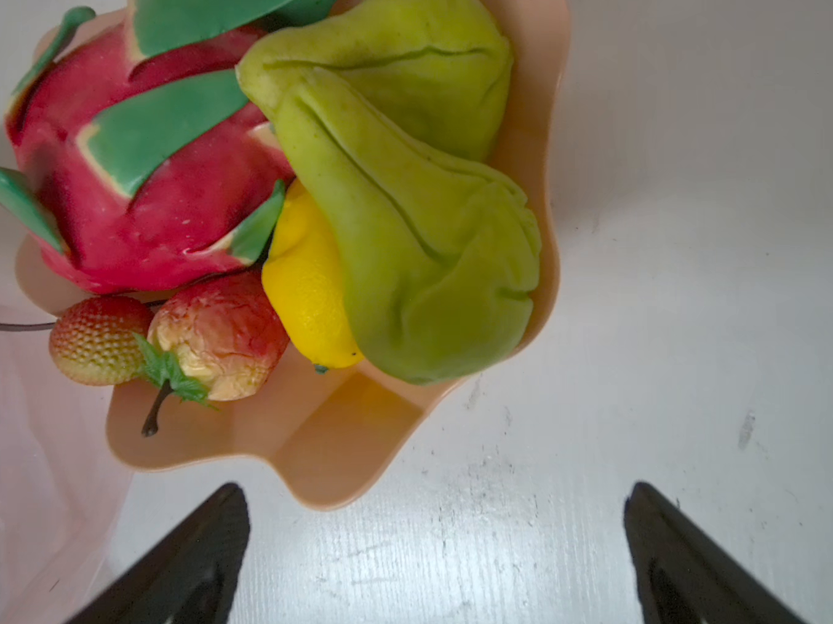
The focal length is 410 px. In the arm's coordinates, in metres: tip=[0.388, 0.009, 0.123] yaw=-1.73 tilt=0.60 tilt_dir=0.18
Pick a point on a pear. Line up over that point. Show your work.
Pear: pixel (424, 233)
Going straight down, the gripper lands at: (482, 403)
Gap right in the image ≈ -0.003 m
Gap up in the image ≈ 0.060 m
Image right, in the arm's axes = (cos(yaw), sin(yaw)) = (cos(-1.73), sin(-1.73)) = (-0.159, -0.987)
Image up, in the arm's axes = (-sin(yaw), cos(yaw)) = (0.987, -0.159)
Move = gap right × image right + gap up × image up = -0.003 × (-0.159, -0.987) + 0.060 × (0.987, -0.159) = (0.060, -0.007) m
Target = tip + move = (0.388, 0.009) + (0.060, -0.007) = (0.448, 0.002) m
Distance to move = √(0.060² + (-0.007)²) = 0.060 m
Lined up already (within 0.02 m)? 0.060 ≥ 0.02, so no
